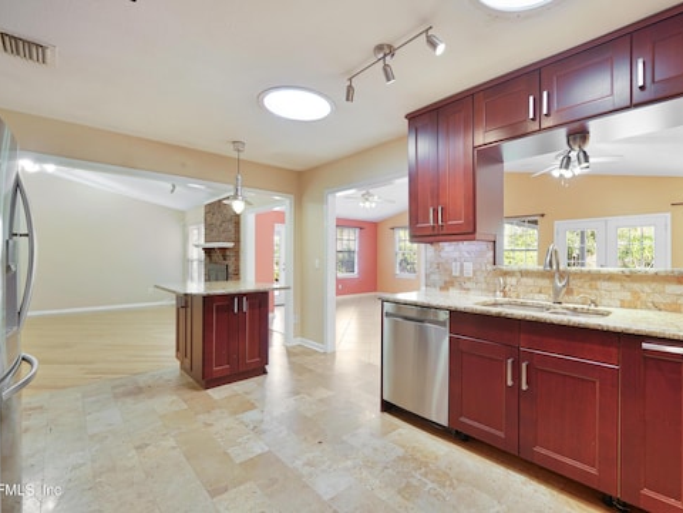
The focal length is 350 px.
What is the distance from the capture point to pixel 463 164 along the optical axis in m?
2.38

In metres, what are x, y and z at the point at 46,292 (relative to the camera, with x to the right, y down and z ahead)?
(-5.85, 0.73, 7.88)

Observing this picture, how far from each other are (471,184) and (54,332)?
667cm

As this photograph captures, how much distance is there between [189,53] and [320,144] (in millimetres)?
1696

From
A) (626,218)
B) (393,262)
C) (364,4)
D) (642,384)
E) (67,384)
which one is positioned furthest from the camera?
(393,262)

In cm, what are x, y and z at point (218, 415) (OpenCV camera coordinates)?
(-88, 118, 273)

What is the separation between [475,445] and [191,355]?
2.64 m

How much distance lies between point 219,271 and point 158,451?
5774mm

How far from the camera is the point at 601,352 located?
1.48 meters

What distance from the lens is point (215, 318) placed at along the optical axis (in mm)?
3311

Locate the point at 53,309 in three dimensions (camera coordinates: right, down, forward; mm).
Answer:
(-5750, 1087, 7922)

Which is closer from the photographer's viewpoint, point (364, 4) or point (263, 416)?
point (364, 4)

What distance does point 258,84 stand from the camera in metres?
2.50

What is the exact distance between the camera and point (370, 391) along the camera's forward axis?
3060mm

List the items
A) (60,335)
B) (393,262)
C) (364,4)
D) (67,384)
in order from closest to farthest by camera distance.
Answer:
1. (364,4)
2. (67,384)
3. (60,335)
4. (393,262)

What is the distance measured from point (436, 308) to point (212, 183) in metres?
3.09

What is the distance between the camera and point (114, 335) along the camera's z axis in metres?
5.73

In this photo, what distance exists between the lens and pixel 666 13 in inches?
57.6

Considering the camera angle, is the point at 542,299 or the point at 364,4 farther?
the point at 542,299

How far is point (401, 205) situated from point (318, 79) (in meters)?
7.16

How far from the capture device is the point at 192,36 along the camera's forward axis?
1.99 m

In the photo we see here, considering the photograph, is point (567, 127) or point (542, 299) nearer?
point (567, 127)

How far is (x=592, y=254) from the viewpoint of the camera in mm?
2088
